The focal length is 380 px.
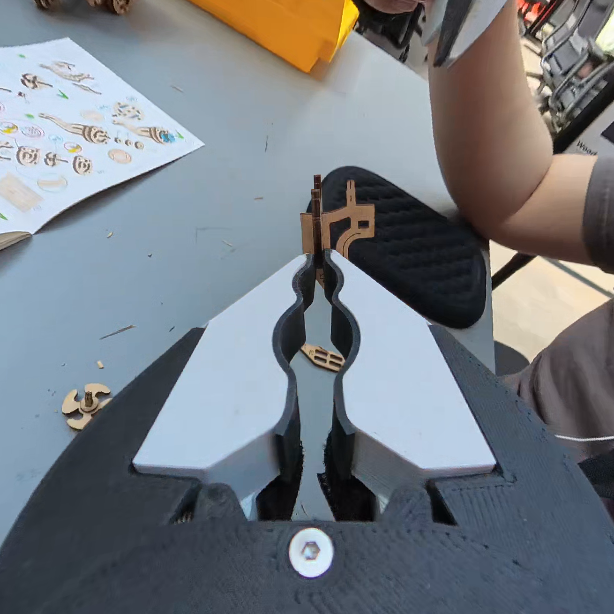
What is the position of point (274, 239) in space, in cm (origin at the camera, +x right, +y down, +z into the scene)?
(-2.4, -5.4, 29.3)

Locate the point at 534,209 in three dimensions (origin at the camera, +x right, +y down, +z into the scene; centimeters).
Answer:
(22.7, -9.8, 36.0)

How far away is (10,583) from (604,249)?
434 mm

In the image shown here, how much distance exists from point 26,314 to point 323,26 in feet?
1.318

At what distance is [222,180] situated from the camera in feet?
0.993

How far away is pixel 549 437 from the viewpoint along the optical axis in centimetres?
6.8

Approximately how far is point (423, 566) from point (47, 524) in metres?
0.055

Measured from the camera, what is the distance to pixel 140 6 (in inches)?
14.77

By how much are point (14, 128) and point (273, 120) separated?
0.701 ft

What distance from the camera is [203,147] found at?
312 millimetres

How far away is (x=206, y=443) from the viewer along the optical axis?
0.071 metres

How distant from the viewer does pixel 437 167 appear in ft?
1.525

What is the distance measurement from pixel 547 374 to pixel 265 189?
11.85 inches

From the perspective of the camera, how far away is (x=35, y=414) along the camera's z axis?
7.14 inches

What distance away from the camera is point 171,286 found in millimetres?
239

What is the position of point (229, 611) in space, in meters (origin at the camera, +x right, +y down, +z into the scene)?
(-0.009, 0.036, 0.047)

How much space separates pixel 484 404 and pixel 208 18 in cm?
51.4

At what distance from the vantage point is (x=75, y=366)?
0.646 feet
